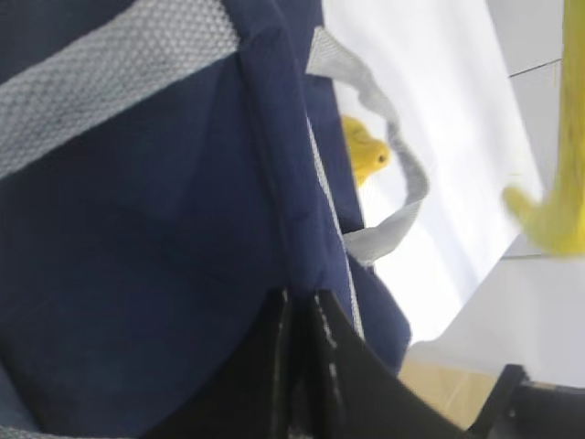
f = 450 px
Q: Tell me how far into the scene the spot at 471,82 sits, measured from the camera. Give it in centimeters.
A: I'd say 63.8 centimetres.
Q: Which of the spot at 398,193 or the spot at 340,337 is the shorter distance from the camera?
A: the spot at 340,337
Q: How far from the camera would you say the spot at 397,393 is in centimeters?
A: Estimated at 7.2 centimetres.
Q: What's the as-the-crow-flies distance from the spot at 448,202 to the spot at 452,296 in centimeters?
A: Close to 11.4 centimetres.
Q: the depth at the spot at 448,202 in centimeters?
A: Close to 55.8 centimetres.
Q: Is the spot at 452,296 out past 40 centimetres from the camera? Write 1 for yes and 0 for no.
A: 1
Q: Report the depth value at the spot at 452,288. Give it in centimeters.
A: The spot at 452,288 sits about 54.2 centimetres away.
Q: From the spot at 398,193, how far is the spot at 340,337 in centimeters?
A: roughly 40.3 centimetres
